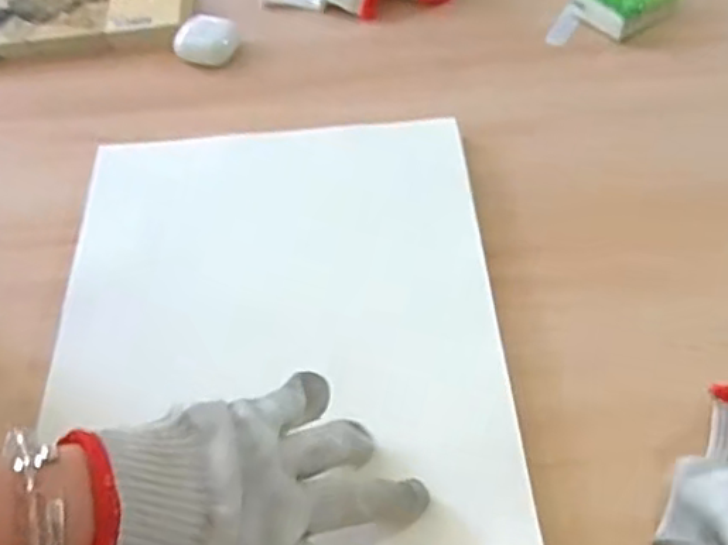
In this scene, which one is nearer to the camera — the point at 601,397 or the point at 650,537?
the point at 650,537

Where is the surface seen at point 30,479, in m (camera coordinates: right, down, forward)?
(-0.112, 0.070, 0.273)

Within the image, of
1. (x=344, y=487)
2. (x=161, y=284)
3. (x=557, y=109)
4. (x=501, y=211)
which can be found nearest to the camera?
(x=344, y=487)

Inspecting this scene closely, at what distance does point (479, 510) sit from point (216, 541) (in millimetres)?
144

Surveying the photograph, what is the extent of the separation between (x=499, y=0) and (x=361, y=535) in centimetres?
49.2

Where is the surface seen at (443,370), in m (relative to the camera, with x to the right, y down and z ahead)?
(0.046, 0.056, 0.462)

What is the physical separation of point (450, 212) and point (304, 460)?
21.9 centimetres

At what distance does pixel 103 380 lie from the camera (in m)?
0.464

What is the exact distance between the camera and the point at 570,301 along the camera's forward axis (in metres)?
0.504

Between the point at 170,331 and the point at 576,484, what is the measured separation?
0.815 ft

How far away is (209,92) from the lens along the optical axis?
0.648 metres

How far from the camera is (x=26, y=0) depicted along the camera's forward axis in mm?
698

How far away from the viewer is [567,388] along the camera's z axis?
457 millimetres

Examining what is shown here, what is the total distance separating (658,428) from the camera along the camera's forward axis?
434 millimetres

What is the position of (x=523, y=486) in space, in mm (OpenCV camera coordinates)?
(81, 109, 410)

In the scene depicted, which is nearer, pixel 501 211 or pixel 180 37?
pixel 501 211

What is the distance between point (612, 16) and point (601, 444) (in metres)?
0.377

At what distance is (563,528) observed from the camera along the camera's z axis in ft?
1.337

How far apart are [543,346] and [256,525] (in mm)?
218

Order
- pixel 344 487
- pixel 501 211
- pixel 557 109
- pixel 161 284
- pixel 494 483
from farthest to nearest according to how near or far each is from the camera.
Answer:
1. pixel 557 109
2. pixel 501 211
3. pixel 161 284
4. pixel 494 483
5. pixel 344 487

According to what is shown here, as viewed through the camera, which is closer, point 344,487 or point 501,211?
point 344,487

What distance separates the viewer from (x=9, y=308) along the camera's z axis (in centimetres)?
51.8

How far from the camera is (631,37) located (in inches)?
25.82
